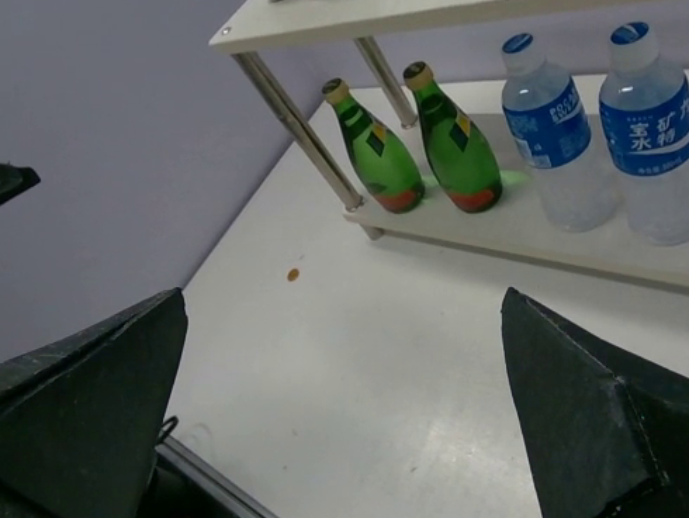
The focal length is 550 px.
| more distant of the surface at column 267, row 287 / the surface at column 155, row 404 | The surface at column 267, row 287. |
| the surface at column 483, row 413 camera distance | 21.8 in. |
| sensor-to-surface at column 609, row 320 distance | 21.3 in. |
| depth at the surface at column 587, row 272 | 23.0 in. |
| depth reading for the surface at column 194, row 297 | 36.6 in. |
| camera-to-surface at column 501, row 477 distance | 20.0 in. |
